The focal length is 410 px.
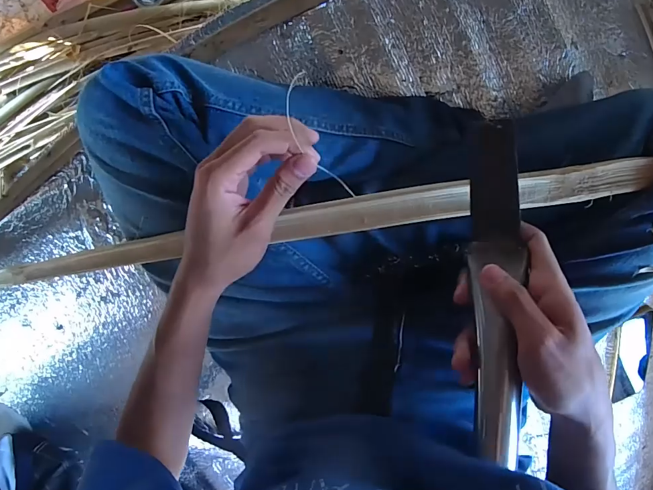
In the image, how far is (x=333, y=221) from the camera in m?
0.305

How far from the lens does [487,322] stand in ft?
0.811

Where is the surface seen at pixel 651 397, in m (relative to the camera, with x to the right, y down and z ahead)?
(0.556, 0.261, 0.507)

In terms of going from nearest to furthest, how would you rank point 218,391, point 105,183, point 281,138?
point 281,138 < point 105,183 < point 218,391

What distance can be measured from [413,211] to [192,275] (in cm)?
16.4

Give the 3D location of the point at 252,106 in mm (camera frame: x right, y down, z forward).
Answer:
(-64, -119, 338)

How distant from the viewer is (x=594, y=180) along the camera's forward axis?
25.5cm

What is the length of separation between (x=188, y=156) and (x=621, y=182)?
34.4 centimetres

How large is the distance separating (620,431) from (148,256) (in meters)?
0.752

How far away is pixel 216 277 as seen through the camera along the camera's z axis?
10.86 inches

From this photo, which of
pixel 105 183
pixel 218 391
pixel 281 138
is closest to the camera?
pixel 281 138

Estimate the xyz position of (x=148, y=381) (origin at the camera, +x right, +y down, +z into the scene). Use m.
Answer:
(-0.147, 0.111, 0.303)

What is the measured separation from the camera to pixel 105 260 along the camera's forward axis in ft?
1.192

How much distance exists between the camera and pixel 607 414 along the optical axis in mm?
208

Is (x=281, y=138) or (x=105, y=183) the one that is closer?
(x=281, y=138)

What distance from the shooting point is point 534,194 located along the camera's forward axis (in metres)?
0.271

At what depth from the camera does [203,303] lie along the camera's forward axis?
28.6cm

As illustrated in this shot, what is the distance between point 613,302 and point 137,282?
52.1 cm

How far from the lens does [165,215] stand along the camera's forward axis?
34.1 centimetres

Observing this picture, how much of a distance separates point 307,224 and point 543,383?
0.645 feet

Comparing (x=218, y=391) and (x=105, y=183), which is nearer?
(x=105, y=183)

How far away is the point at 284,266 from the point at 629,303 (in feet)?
1.038
